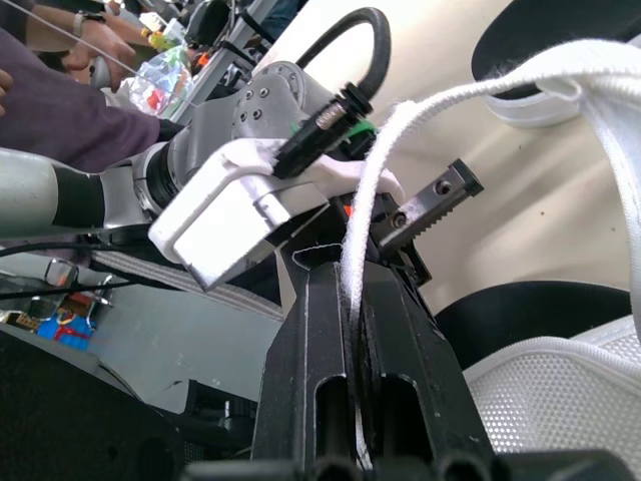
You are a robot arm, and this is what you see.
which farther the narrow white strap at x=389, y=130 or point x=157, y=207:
Point x=157, y=207.
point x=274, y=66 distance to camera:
8 in.
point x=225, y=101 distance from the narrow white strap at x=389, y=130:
6 in.
